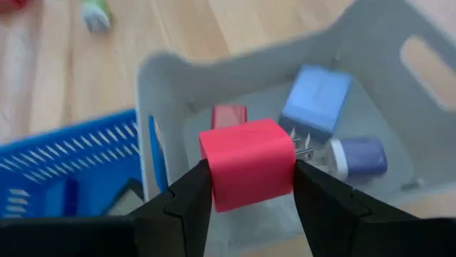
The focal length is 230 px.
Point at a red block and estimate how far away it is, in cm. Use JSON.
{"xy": [247, 149], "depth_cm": 9.7}
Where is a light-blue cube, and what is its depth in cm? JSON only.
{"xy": [311, 113], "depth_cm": 18.4}
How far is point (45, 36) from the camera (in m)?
0.313
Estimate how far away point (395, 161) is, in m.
0.183
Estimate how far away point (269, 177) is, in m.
0.099
